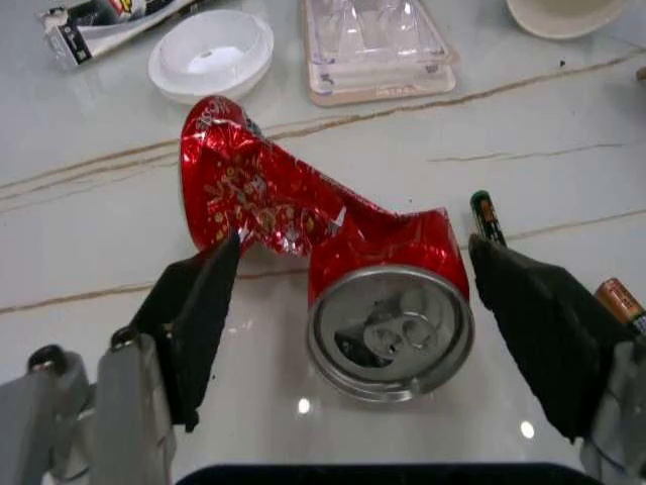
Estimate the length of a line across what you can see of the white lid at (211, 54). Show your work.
Actual size: about 9.0 cm
Endpoints: (149, 61), (272, 48)
Size in pixels = sqrt((272 - 149)^2 + (61 - 48)^2) = 124 px
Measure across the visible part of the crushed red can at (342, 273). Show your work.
Actual size: about 11.4 cm
Endpoints: (183, 193), (472, 340)
Size in pixels = sqrt((472 - 183)^2 + (340 - 193)^2) = 324 px
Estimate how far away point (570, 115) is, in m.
0.21
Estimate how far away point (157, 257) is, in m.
0.17
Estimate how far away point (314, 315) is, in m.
0.11
